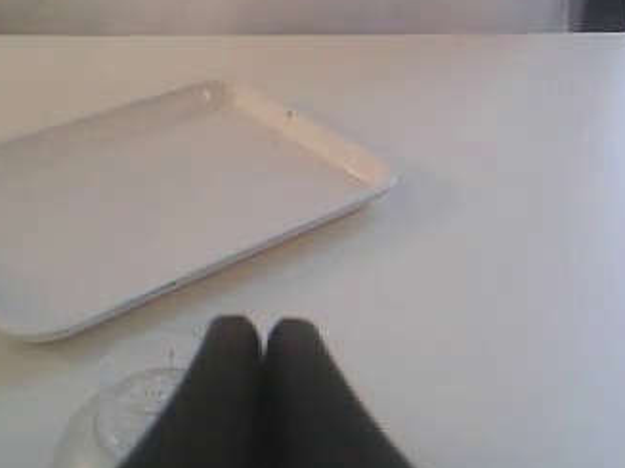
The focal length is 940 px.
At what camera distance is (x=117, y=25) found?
718 mm

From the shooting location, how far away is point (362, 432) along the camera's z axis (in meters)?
0.09

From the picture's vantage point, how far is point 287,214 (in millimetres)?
506

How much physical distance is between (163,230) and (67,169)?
0.09 meters

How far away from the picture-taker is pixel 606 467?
14.35 inches

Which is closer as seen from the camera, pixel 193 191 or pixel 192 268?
pixel 192 268

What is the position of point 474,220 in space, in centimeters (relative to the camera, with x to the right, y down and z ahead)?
(8.6, -0.8, 50.8)

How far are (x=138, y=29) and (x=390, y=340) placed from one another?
1.319ft

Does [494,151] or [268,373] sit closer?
[268,373]

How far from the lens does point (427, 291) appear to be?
0.45 meters

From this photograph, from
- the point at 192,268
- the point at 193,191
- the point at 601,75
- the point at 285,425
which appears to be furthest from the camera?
the point at 601,75

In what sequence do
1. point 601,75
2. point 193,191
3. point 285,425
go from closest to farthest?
1. point 285,425
2. point 193,191
3. point 601,75

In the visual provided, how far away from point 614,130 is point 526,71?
0.327ft

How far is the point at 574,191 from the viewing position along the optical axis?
53.6cm

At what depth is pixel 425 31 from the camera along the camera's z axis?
73.9cm

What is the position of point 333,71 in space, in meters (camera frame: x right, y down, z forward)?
(0.015, -0.118, 0.679)

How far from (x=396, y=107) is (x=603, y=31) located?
0.24 metres

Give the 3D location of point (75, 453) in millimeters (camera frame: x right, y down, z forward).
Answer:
(-81, 75, 326)

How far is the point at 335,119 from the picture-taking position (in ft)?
2.00

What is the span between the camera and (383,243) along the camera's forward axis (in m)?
0.49

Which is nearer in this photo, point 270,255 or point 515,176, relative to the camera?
point 270,255

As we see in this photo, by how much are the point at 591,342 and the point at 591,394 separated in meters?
0.03

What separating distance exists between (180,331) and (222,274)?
48 millimetres
